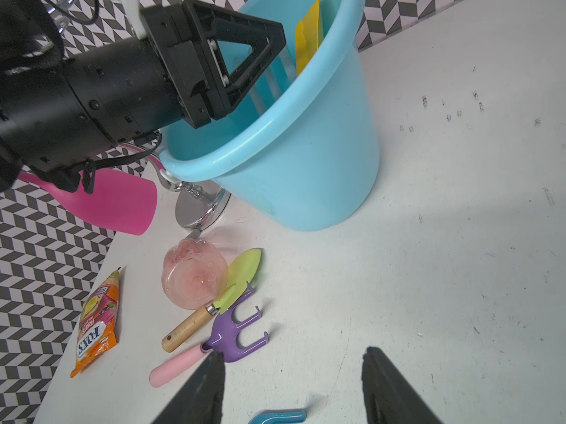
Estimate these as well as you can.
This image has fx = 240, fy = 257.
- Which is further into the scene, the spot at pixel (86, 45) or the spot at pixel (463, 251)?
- The spot at pixel (86, 45)
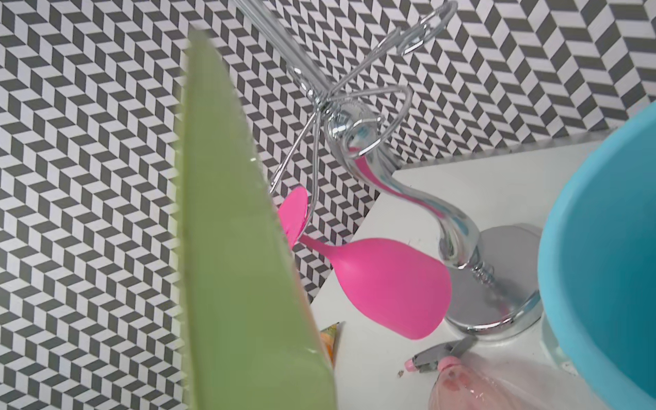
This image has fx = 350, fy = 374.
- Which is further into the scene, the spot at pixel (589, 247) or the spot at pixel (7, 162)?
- The spot at pixel (7, 162)
